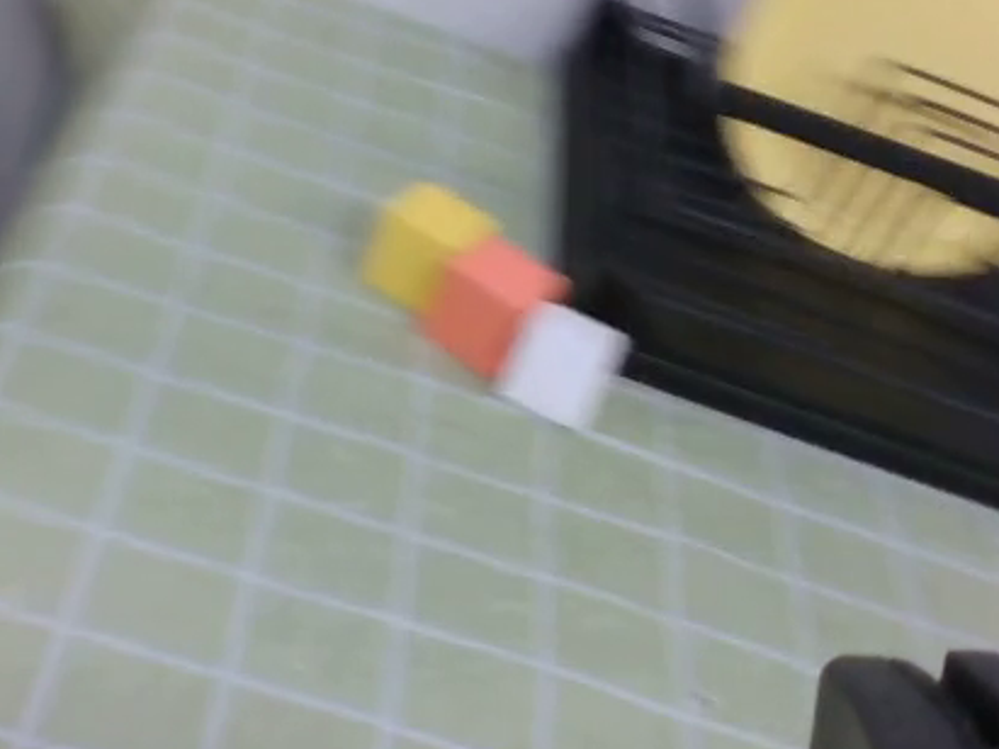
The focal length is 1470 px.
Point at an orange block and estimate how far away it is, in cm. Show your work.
Location: (494, 285)
Edge pixels: (452, 351), (525, 254)
Span in the image = √((525 - 452)² + (351 - 254)²) = 121 px
Actual span ≈ 4.7 cm
Distance = focal length · actual span / span in the image = 1470 · 4.7 / 121 = 57.1 cm
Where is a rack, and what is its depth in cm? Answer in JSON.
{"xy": [990, 383], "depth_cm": 63.8}
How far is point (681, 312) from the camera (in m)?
0.577
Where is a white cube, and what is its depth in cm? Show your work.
Location: (565, 358)
Edge pixels: (537, 412), (585, 317)
Span in the image = √((585 - 537)² + (412 - 317)²) = 106 px
Actual span ≈ 3.9 cm
Distance = focal length · actual span / span in the image = 1470 · 3.9 / 106 = 54.1 cm
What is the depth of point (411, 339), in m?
0.563
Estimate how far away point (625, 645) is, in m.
0.476
